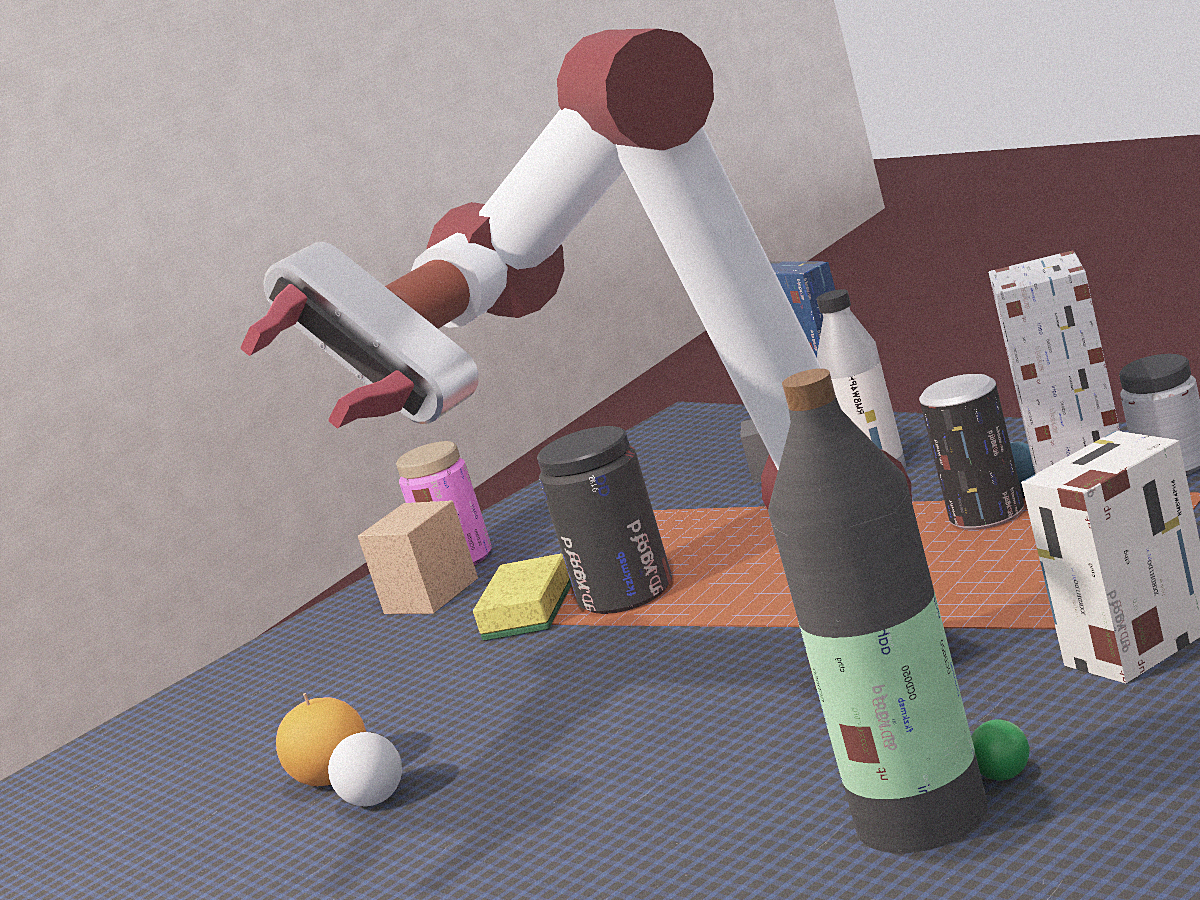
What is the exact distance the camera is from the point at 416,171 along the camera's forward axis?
5128 mm

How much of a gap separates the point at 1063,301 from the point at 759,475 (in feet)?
1.478

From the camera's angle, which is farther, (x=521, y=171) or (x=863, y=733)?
(x=521, y=171)

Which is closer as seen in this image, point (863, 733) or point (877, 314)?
point (863, 733)

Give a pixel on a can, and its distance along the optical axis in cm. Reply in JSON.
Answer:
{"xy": [972, 451], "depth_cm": 174.3}

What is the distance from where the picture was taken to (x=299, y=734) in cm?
162.4

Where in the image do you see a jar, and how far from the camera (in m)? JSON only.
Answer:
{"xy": [604, 520], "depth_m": 1.791}

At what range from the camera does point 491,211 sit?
149.7cm

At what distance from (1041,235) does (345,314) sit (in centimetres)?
488.5

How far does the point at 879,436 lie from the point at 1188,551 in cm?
51.5

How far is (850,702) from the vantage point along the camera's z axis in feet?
4.214

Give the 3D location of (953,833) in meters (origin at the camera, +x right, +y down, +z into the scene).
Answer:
(0.225, 0.244, 1.307)

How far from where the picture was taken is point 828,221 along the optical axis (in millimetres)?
6626

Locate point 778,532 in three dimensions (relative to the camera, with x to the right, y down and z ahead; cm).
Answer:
(11.0, 5.1, 127.1)

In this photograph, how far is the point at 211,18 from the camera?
462.2 cm

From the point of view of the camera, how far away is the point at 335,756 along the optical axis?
5.186ft

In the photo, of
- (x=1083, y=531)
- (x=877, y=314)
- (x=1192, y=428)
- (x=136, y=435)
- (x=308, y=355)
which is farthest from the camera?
(x=877, y=314)

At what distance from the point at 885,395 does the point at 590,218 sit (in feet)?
12.407

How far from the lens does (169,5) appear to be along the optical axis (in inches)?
178.31
